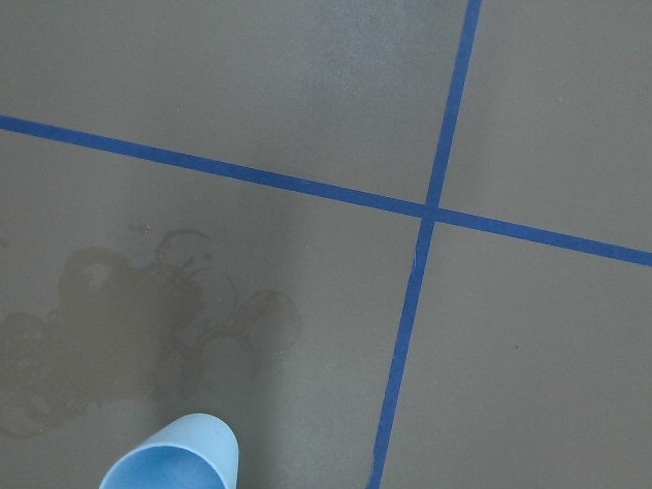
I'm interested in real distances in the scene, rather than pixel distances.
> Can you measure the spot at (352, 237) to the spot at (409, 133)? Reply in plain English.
That's roughly 8.7 centimeters.
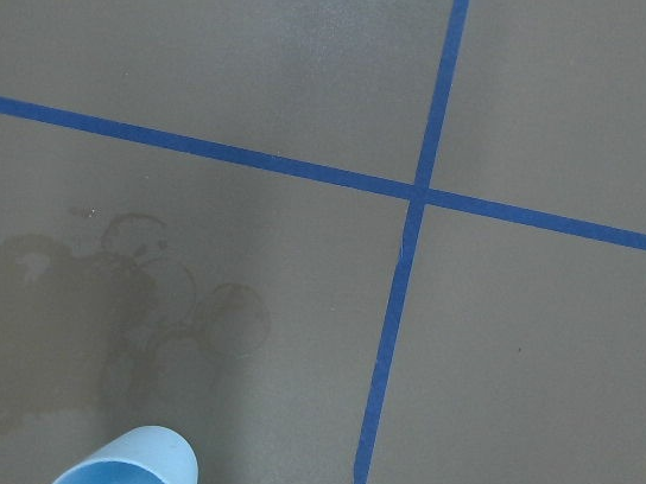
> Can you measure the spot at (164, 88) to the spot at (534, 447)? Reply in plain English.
That's roughly 32.7 centimeters.
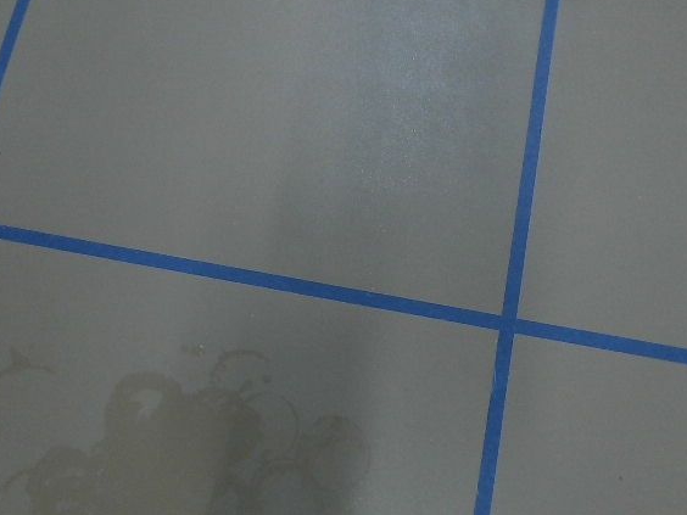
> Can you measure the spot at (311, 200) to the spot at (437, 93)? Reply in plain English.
That's roughly 12.1 centimeters.
